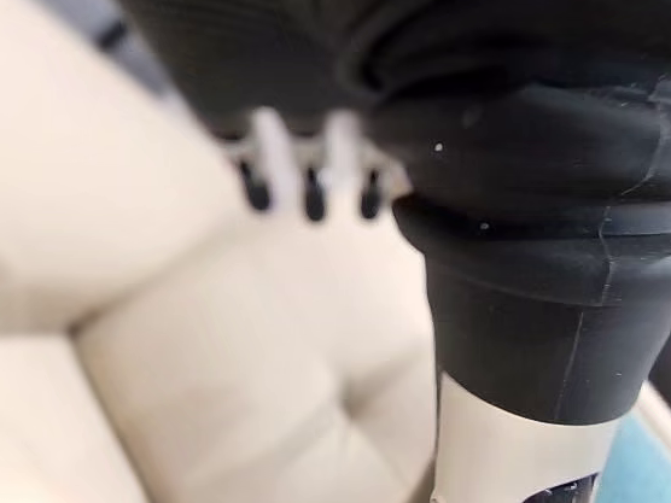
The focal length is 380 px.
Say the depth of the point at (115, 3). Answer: Approximately 74 mm.
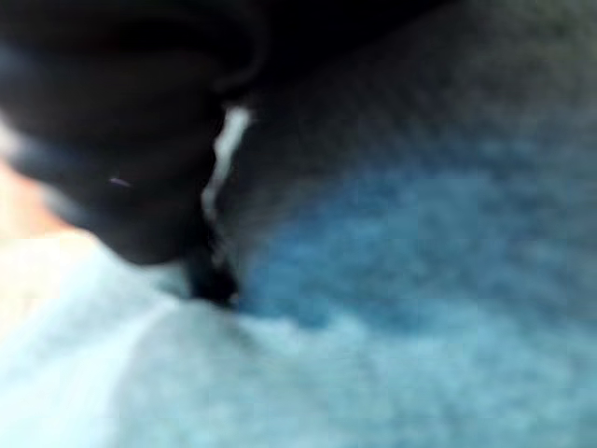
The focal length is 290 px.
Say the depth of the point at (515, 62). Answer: Approximately 80 mm.
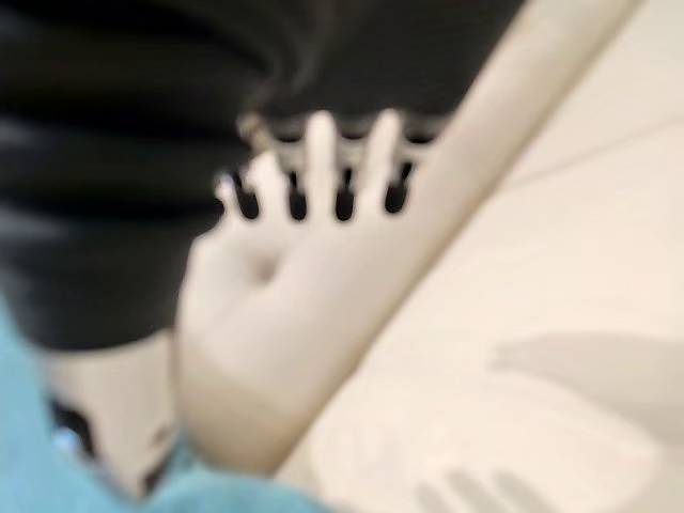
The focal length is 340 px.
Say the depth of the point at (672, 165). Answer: Approximately 318 mm.
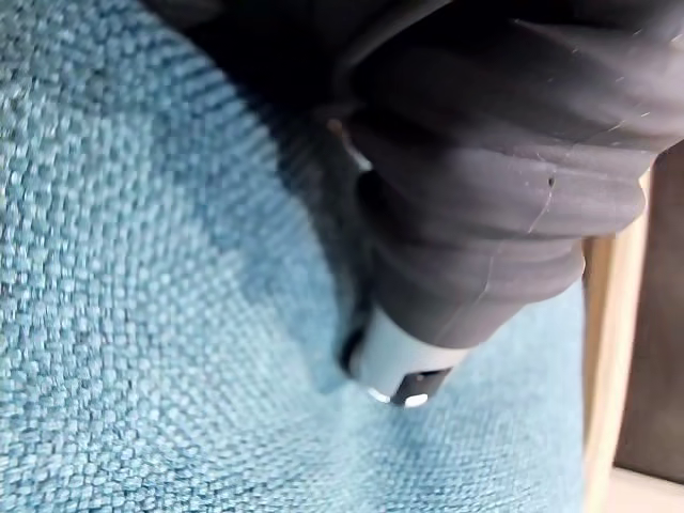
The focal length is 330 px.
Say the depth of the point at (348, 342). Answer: Approximately 115 mm.
